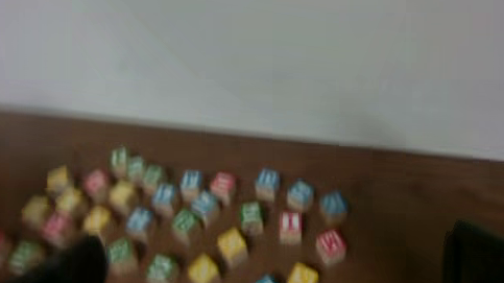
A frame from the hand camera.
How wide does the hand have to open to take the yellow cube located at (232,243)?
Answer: Close to 36 millimetres.
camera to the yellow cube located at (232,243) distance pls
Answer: 461 millimetres or so.
